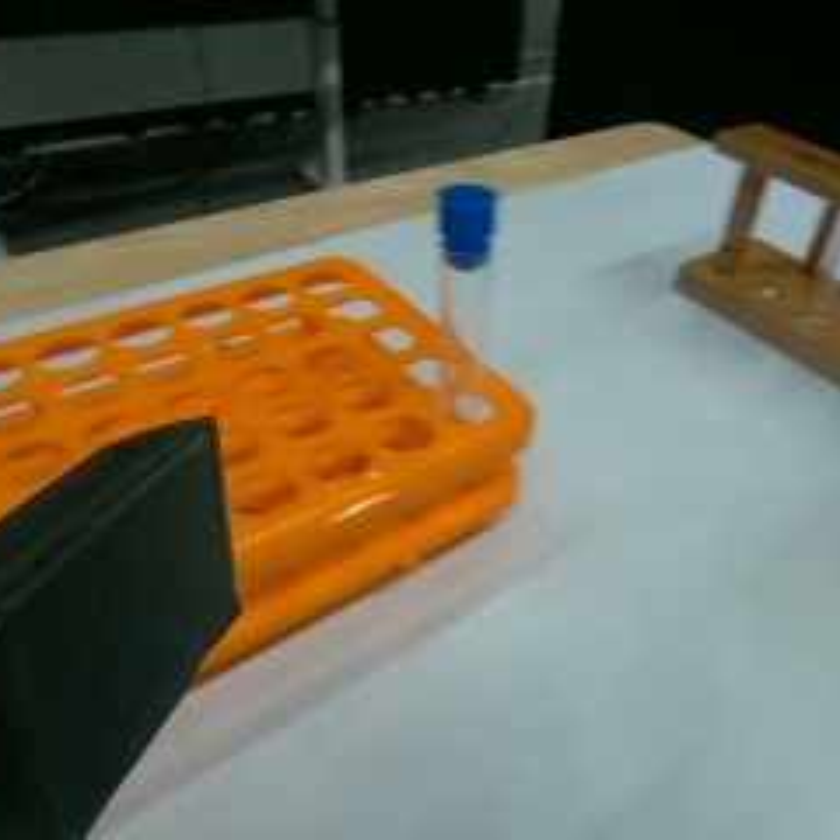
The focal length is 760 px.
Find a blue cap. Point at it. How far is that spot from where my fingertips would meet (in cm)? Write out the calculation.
Where the fingertips would meet: at (589, 471), depth ~ 11.4 cm
Blue cap: at (467, 201), depth ~ 19.9 cm
Ahead = object depth - fingertip depth = 19.9 - 11.4 = 8.5 cm
Right of the fingertips ~ -2.5 cm
Down from the fingertips ~ -6.5 cm
Straight-line distance = sqrt(ahead**2 + right**2 + down**2) = sqrt(8.5**2 + (-2.5)**2 + (-6.5)**2) = 11.0 cm
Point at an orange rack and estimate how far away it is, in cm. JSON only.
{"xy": [292, 351], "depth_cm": 25.4}
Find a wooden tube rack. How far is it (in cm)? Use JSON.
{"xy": [757, 285], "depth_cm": 39.8}
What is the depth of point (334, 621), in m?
0.231
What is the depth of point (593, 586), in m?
0.252
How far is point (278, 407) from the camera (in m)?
0.232
